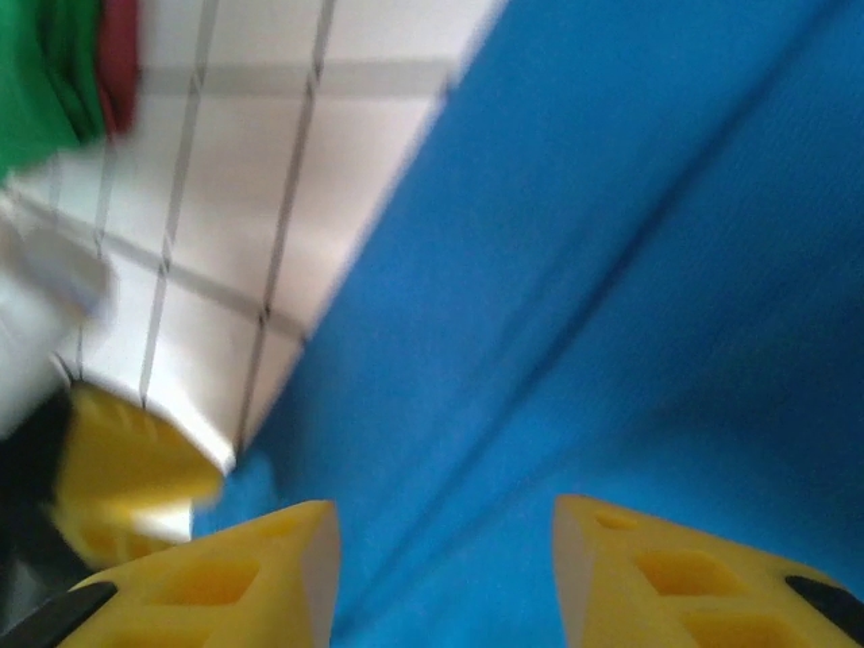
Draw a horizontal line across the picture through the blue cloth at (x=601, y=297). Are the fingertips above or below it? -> below
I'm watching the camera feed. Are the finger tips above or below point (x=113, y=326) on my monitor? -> below
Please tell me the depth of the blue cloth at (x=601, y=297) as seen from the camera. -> about 137 mm
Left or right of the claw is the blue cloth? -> right
